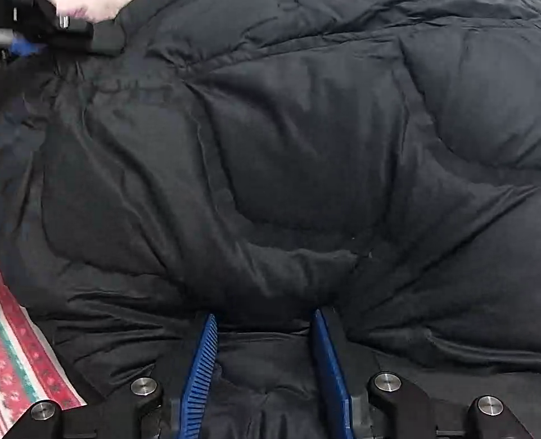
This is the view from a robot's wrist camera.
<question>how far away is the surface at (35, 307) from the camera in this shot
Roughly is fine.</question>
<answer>4 inches</answer>
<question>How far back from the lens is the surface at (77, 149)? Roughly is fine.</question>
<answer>4 inches</answer>
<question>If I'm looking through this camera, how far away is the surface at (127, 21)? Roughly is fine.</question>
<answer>5 inches</answer>
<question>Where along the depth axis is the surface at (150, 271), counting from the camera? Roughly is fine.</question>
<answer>4 inches</answer>
